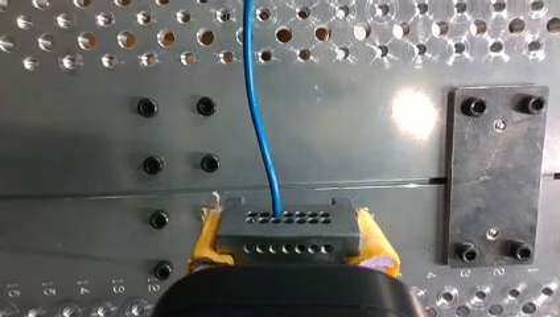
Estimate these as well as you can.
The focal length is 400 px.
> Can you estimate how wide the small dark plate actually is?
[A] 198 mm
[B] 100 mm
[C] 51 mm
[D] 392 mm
C
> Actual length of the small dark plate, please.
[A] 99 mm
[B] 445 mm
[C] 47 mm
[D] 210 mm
A
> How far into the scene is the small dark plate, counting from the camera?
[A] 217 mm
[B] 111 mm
A
